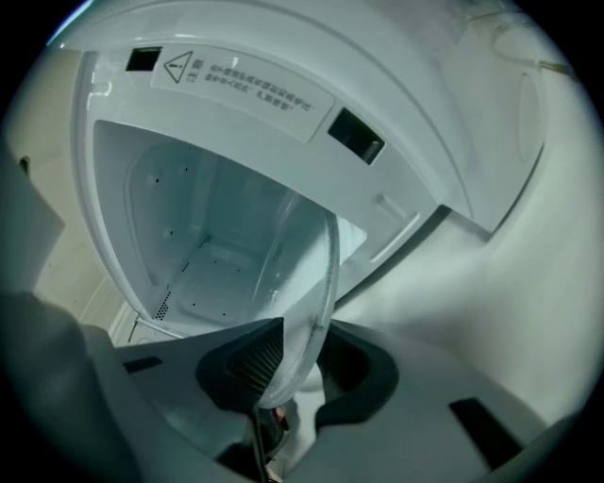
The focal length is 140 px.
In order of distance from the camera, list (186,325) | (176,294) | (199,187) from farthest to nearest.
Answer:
(199,187), (176,294), (186,325)

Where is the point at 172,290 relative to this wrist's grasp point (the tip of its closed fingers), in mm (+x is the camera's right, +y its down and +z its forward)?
(-247, 31, 108)

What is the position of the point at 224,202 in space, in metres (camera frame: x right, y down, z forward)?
(-0.185, -0.106, 0.304)

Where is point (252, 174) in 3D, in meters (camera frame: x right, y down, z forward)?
(-0.104, -0.153, 0.270)

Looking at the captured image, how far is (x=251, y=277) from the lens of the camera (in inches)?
13.77

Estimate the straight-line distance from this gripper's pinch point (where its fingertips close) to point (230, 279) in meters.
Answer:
0.276

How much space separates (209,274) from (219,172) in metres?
0.234

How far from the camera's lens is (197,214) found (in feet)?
0.957

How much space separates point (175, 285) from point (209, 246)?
13.9 centimetres

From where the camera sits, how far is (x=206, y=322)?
21.8 cm

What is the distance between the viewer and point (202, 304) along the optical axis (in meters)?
0.243

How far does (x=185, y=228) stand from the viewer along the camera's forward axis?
266 millimetres

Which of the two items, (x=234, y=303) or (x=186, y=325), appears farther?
(x=234, y=303)

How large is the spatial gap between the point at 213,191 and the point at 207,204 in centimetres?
3.6

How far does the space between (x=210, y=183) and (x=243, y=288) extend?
254 mm

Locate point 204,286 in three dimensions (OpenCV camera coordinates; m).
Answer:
(-0.218, 0.087, 0.275)

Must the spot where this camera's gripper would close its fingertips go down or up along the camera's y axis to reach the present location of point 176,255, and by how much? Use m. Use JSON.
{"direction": "up", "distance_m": 0.036}

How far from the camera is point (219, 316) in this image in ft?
0.807

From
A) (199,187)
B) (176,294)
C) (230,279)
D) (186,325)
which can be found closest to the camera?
(186,325)

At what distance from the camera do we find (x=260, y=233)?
0.360 m

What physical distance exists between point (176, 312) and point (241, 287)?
155 mm

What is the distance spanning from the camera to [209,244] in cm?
34.4

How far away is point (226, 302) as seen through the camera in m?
0.280

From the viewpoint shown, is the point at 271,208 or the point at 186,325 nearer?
the point at 186,325

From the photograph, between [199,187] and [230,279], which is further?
[230,279]

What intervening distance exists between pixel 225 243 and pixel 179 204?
0.548ft
